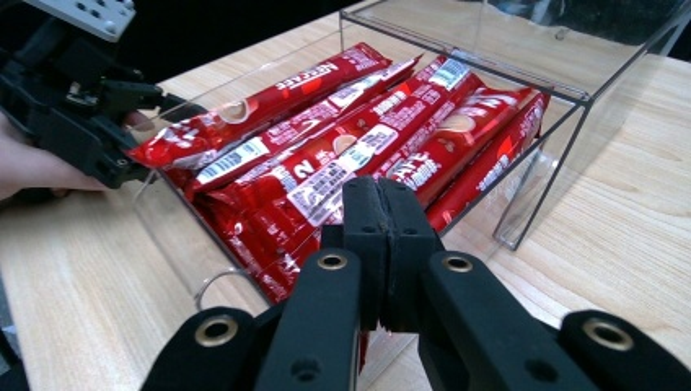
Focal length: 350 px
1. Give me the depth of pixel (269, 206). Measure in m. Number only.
0.119
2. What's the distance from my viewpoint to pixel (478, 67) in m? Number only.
0.179
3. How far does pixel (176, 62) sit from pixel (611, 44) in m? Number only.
0.815
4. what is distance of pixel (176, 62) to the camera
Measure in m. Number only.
0.803
